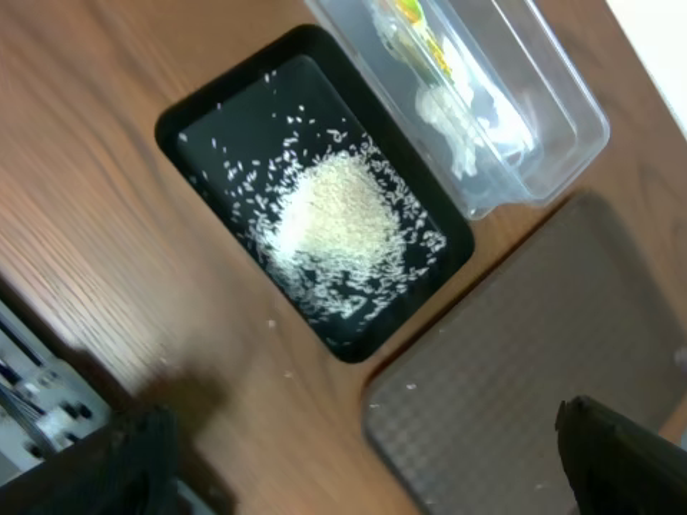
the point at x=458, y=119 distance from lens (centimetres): 41.8
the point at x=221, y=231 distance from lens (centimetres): 41.5
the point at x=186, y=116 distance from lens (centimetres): 41.0
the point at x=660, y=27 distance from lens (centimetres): 56.2
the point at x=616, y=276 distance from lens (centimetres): 55.5
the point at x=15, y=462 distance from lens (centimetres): 34.8
